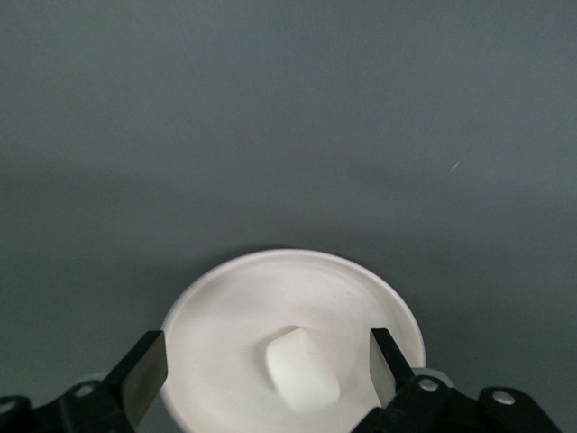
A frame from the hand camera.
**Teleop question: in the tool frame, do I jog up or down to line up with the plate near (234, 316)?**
down

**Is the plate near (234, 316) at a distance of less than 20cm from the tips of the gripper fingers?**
yes

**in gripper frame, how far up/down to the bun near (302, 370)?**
down 6.8cm

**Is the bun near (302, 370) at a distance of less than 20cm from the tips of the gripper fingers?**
yes

